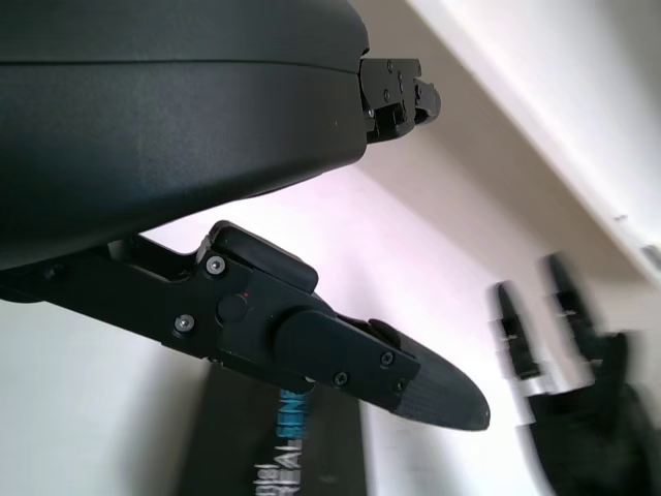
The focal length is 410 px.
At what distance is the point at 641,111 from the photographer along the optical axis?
13.47 inches

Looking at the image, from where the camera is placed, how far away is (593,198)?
360 mm

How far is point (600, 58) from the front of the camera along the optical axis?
0.315 meters

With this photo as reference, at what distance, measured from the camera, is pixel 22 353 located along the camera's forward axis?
0.195 metres

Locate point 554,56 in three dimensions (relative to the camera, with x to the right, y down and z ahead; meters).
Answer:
(0.175, -0.146, 0.313)

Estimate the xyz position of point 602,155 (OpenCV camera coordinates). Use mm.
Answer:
(250, -80, 367)

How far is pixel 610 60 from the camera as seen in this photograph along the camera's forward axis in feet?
1.038

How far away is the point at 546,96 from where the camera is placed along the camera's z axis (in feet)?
1.084

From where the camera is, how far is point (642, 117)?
0.346m

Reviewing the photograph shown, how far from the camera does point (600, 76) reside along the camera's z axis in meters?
0.323

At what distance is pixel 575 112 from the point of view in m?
0.340

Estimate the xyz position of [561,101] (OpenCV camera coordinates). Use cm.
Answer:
(19.3, -11.8, 33.5)
